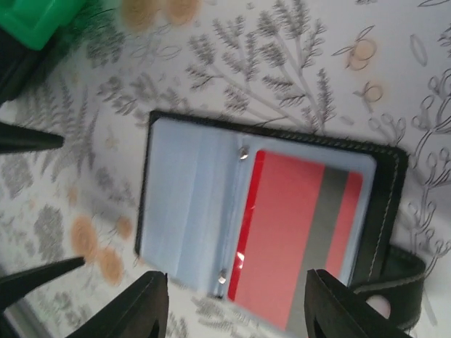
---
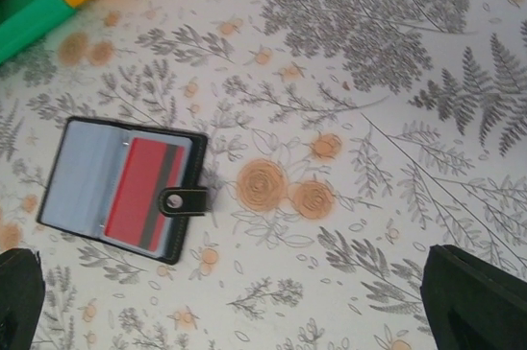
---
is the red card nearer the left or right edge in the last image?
left
